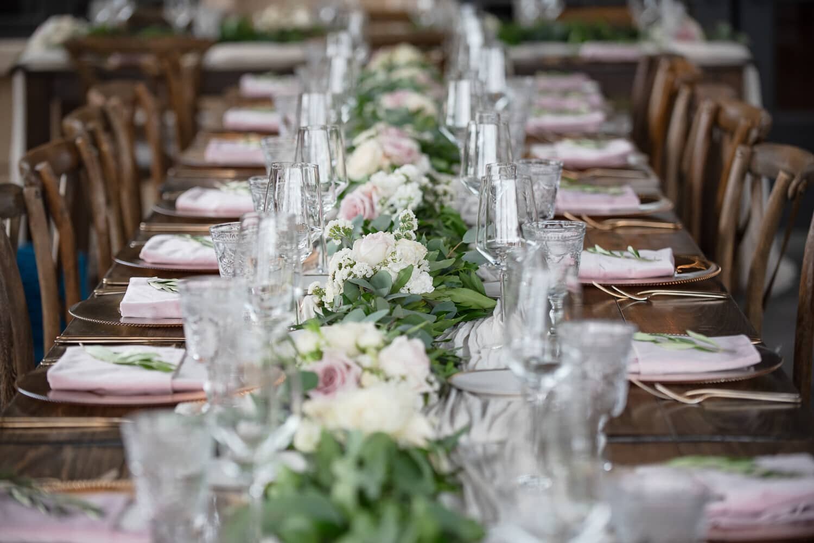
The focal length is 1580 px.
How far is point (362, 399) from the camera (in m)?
1.700
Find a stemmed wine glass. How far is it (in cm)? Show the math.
Pixel: (503, 216)
Endpoints: (501, 316), (509, 164)
Span in pixels = √((509 - 501)² + (316 - 164)²) = 152 px
Physical span ≈ 21.2 cm
Depth = focal length × physical span / span in pixels = 1580 × 21.2 / 152 = 220.4 cm
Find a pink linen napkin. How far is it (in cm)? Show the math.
Pixel: (123, 376)
Endpoints: (49, 371), (205, 375)
Span in pixels = √((205 - 49)² + (375 - 371)²) = 156 px
Physical span ≈ 19.6 cm
Depth = focal length × physical span / span in pixels = 1580 × 19.6 / 156 = 198.5 cm
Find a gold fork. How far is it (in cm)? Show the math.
Pixel: (714, 393)
Endpoints: (629, 380), (800, 400)
Span in pixels = √((800 - 629)² + (400 - 380)²) = 172 px
Physical span ≈ 21.3 cm
Depth = focal length × physical span / span in pixels = 1580 × 21.3 / 172 = 195.7 cm
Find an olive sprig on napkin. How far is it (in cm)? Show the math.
Pixel: (130, 359)
Endpoints: (84, 350), (175, 367)
Span in pixels = √((175 - 84)² + (367 - 350)²) = 93 px
Physical span ≈ 11.8 cm
Depth = focal length × physical span / span in pixels = 1580 × 11.8 / 93 = 200.5 cm
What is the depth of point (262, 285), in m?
1.990
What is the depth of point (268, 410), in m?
1.640
